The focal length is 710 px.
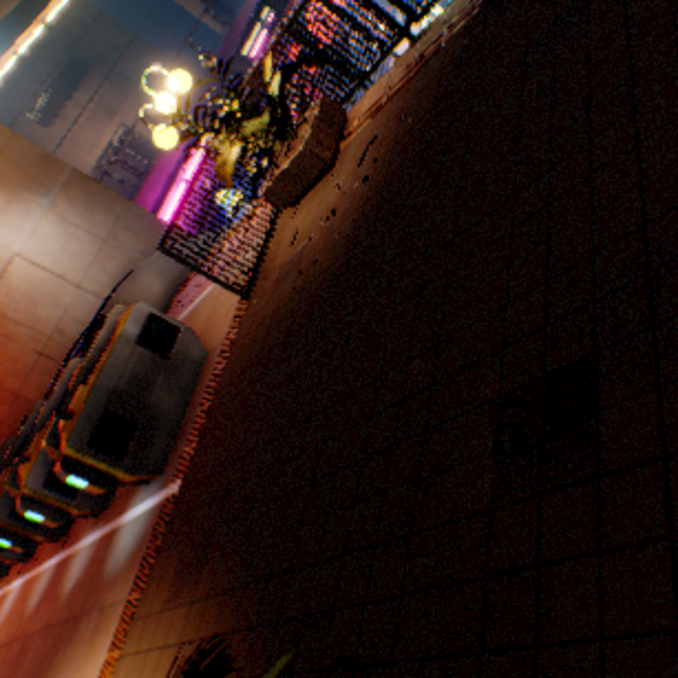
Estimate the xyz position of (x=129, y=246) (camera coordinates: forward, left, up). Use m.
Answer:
(17.98, 5.27, 2.39)

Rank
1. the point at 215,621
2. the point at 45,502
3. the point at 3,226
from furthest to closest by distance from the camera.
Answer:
1. the point at 3,226
2. the point at 45,502
3. the point at 215,621

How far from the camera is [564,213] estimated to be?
3739 millimetres

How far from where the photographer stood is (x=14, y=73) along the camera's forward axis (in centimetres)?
4833

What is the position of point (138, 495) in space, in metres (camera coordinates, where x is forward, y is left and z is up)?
(8.30, 2.29, -1.78)

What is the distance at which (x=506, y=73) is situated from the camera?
5.29 meters

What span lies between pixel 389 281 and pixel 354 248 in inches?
43.3

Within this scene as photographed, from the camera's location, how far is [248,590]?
475 cm

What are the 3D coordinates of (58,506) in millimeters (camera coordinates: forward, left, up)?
(9066, 3483, -2067)

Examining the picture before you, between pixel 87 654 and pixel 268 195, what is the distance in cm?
529

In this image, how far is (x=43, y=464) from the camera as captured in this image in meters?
8.91

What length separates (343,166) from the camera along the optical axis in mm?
7872

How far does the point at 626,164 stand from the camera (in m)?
3.48

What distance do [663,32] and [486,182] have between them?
1.38 m

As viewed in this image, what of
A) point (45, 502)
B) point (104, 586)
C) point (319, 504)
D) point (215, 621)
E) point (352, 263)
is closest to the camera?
point (319, 504)

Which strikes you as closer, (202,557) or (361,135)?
(202,557)

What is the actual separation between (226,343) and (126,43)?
2103 inches

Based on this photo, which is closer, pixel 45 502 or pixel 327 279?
pixel 327 279

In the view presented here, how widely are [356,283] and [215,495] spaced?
2185 millimetres

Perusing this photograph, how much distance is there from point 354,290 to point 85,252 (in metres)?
13.1

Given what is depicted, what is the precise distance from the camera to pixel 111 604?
712 cm

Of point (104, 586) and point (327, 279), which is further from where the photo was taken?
point (104, 586)

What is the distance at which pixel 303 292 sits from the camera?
6.85 meters
